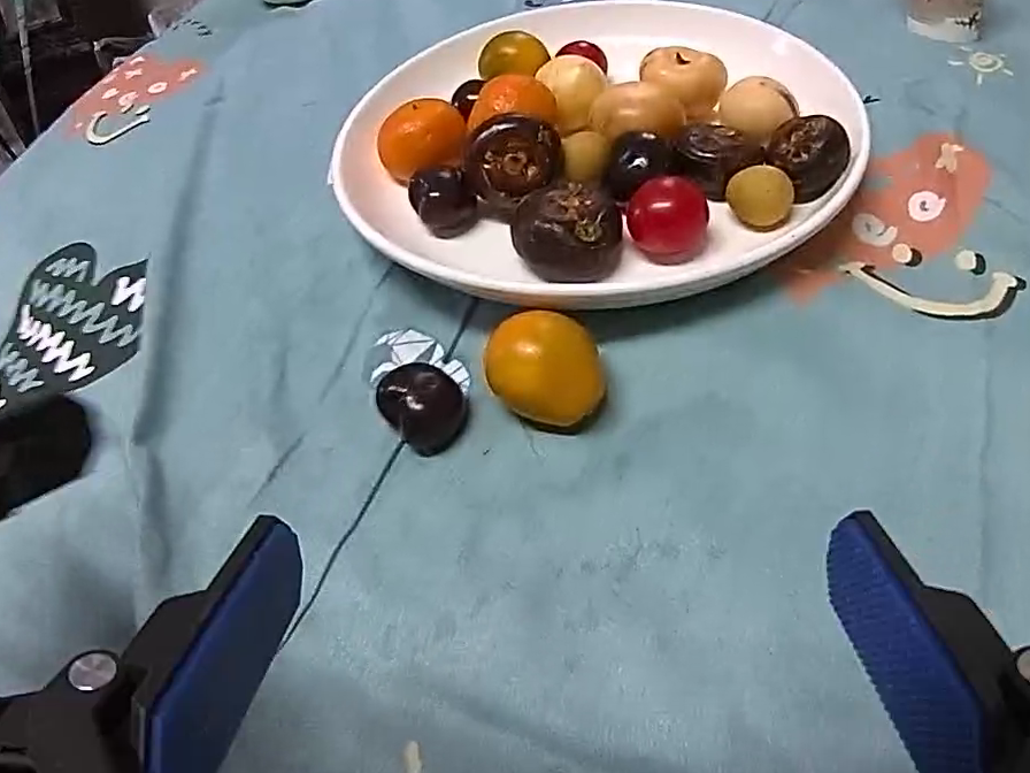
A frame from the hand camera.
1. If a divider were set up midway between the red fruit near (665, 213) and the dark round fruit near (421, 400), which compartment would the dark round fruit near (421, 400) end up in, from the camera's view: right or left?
left
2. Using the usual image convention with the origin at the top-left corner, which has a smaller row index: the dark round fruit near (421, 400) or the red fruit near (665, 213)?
the red fruit
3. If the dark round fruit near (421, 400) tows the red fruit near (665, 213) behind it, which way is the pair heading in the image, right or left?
left
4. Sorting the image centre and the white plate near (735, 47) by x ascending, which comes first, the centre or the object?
the centre
